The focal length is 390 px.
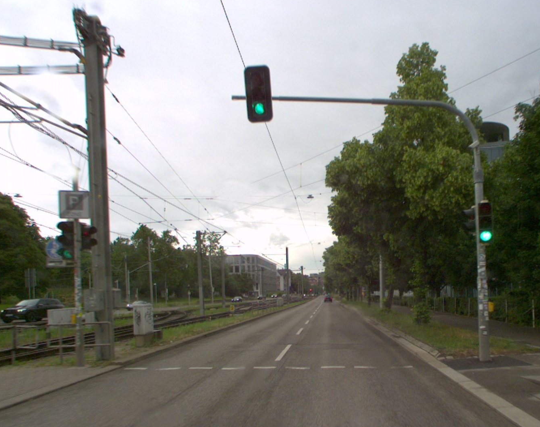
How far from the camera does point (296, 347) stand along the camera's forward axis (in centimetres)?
1078

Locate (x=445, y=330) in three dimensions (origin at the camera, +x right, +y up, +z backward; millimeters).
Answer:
(5879, -3776, -12039)

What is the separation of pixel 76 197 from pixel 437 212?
32.7 ft

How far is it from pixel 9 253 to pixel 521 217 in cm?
5067

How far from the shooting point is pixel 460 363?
719 cm

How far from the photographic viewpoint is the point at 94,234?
9.72 meters

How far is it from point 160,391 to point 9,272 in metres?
48.9

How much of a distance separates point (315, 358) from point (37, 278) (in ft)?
163

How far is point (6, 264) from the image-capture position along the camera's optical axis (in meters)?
46.9

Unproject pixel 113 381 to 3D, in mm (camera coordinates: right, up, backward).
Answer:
(-2787, -2993, -7101)

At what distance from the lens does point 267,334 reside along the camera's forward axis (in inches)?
574

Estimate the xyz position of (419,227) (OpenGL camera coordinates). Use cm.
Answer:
(598, -51, -1508)

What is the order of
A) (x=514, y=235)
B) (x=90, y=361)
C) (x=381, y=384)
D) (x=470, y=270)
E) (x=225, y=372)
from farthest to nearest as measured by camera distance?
(x=470, y=270)
(x=514, y=235)
(x=90, y=361)
(x=225, y=372)
(x=381, y=384)

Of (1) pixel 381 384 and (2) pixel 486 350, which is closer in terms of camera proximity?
(1) pixel 381 384

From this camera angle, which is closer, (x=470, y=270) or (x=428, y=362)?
(x=428, y=362)

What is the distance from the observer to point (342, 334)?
551 inches

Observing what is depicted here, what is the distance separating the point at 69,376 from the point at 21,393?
1.20 meters

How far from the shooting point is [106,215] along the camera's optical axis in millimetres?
10217

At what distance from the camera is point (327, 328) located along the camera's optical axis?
16620 mm

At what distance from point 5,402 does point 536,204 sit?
15427mm

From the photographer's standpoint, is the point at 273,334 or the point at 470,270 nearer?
the point at 273,334

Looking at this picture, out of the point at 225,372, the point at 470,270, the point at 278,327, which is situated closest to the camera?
the point at 225,372

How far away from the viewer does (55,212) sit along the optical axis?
8.89 metres
